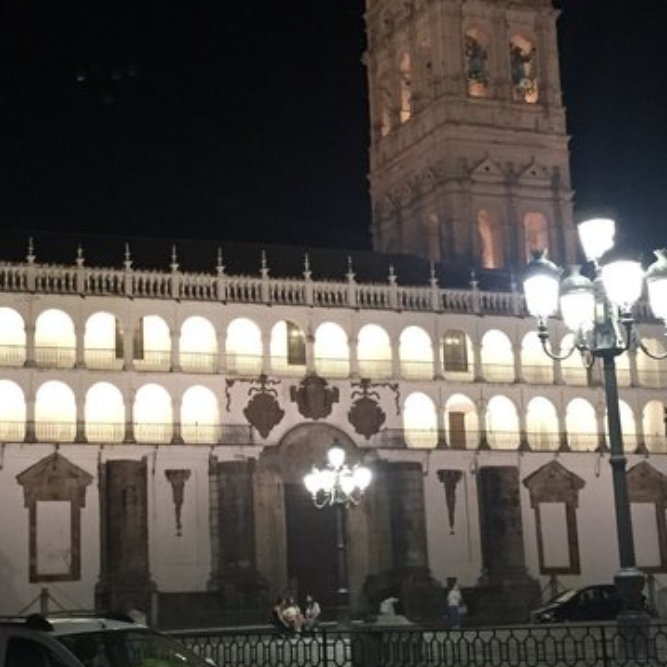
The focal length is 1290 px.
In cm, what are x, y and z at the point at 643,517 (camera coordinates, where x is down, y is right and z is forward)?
(700, 1179, 5074)

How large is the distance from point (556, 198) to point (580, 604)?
92.2 ft

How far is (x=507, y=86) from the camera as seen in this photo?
5957cm

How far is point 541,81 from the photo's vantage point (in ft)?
200

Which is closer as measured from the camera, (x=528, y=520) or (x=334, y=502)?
(x=334, y=502)

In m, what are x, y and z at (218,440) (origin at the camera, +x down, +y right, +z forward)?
(3.69, -3.95, 44.26)

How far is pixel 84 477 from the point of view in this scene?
137 feet

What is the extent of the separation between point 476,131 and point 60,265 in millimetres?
22356

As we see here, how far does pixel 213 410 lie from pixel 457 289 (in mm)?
11493

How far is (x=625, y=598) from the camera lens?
15.6 m

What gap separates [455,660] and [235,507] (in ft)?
97.8

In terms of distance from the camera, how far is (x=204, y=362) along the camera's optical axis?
148 feet

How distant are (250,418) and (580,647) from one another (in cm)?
3144

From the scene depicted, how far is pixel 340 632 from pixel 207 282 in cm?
3100

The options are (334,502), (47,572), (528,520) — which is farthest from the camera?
(528,520)

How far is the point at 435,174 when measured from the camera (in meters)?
58.3

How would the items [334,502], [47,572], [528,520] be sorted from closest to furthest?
[334,502], [47,572], [528,520]

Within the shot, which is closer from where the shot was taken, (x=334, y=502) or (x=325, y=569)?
(x=334, y=502)

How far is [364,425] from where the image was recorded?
4667 cm

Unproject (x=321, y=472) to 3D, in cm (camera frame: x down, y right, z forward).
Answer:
(377, -35, 3529)

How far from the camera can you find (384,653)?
1482 cm

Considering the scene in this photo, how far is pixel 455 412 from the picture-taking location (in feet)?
161

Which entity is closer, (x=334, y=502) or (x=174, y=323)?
(x=334, y=502)
